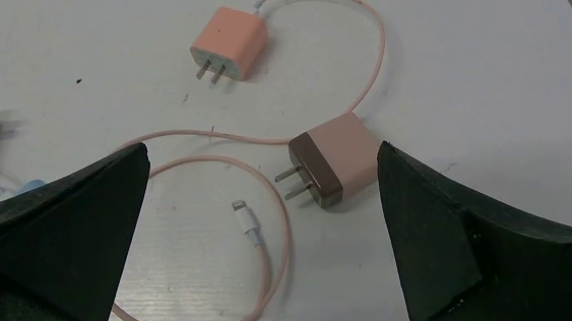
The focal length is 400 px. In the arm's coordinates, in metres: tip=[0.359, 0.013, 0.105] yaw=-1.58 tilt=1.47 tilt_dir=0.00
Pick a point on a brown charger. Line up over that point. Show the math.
Brown charger: pixel (337, 158)
Going straight down, the gripper lands at: (289, 232)
Error right in the image ≈ 0.030 m
Error up in the image ≈ 0.031 m
Image right, in the arm's axes = (cos(yaw), sin(yaw)) = (cos(-1.58), sin(-1.58)) = (-0.009, -1.000)
Image up, in the arm's axes = (-sin(yaw), cos(yaw)) = (1.000, -0.009)
Move = error right × image right + error up × image up = 0.030 × (-0.009, -1.000) + 0.031 × (1.000, -0.009) = (0.031, -0.030) m
Target = tip + move = (0.359, 0.013) + (0.031, -0.030) = (0.390, -0.017) m
Length of the move = √(0.031² + (-0.030)²) = 0.043 m
Lined up before the move (within 0.02 m)? 0.043 ≥ 0.02, so no
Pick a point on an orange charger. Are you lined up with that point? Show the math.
Orange charger: pixel (231, 42)
Going straight down, the gripper lands at: (289, 232)
Error right in the image ≈ -0.036 m
Error up in the image ≈ 0.125 m
Image right, in the arm's axes = (cos(yaw), sin(yaw)) = (cos(-1.58), sin(-1.58)) = (-0.009, -1.000)
Image up, in the arm's axes = (-sin(yaw), cos(yaw)) = (1.000, -0.009)
Move = error right × image right + error up × image up = -0.036 × (-0.009, -1.000) + 0.125 × (1.000, -0.009) = (0.125, 0.035) m
Target = tip + move = (0.359, 0.013) + (0.125, 0.035) = (0.484, 0.048) m
Length of the move = √(0.125² + 0.035²) = 0.130 m
Lined up (within 0.02 m)? 0.130 ≥ 0.02, so no
